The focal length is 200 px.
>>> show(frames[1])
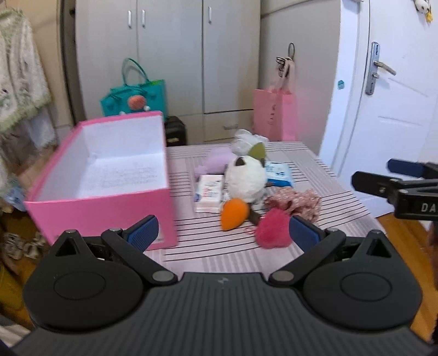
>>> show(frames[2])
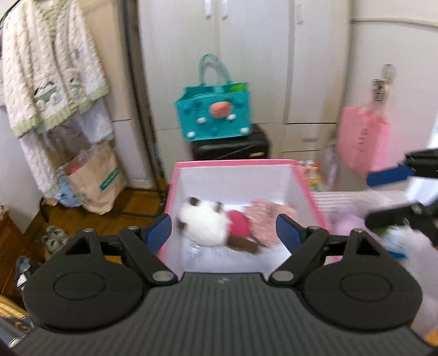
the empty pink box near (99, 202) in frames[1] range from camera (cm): 19.8
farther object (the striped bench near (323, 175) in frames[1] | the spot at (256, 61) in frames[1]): spot at (256, 61) in frames[1]
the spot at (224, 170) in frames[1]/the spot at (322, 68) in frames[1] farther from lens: spot at (322, 68) in frames[1]
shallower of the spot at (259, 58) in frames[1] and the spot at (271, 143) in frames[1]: spot at (271, 143) in frames[1]
